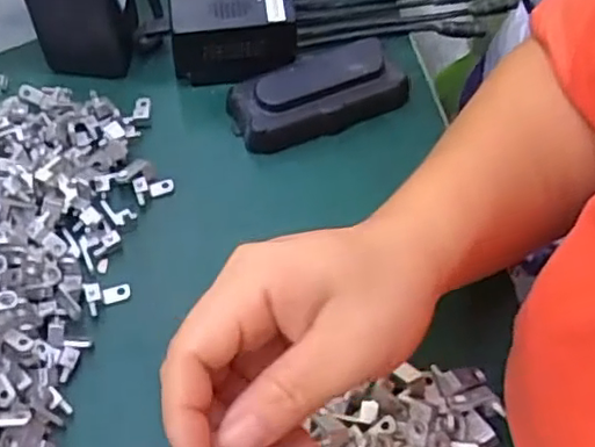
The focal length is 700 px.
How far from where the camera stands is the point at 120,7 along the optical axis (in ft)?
1.369

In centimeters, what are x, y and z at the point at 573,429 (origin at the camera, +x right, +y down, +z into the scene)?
(9.5, 7.2, 26.1)

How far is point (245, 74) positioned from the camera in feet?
1.465

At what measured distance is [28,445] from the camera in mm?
316

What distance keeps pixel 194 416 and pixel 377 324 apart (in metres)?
0.069

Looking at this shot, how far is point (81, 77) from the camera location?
0.449 meters

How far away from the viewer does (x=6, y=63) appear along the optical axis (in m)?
0.437

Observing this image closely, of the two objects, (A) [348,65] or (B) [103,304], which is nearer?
(B) [103,304]

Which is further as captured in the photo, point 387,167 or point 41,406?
point 387,167

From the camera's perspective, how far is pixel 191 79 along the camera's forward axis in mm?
447

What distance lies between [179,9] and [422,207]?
21.2 centimetres

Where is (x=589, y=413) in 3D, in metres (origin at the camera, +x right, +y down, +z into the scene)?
(0.098, 0.064, 0.254)

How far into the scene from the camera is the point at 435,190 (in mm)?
304

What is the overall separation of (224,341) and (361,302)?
0.159ft

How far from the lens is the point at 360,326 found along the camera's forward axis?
0.242 meters

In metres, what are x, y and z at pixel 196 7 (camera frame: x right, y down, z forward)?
(-0.062, -0.132, 0.418)

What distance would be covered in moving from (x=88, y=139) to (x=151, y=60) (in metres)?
0.076

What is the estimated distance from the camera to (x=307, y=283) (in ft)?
0.797

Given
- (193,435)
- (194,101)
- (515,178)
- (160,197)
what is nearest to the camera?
(193,435)

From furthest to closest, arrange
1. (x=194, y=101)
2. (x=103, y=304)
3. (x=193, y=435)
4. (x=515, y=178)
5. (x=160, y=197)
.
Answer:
(x=194, y=101), (x=160, y=197), (x=103, y=304), (x=515, y=178), (x=193, y=435)

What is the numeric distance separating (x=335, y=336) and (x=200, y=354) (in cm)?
4.6

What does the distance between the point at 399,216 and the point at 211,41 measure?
0.639ft
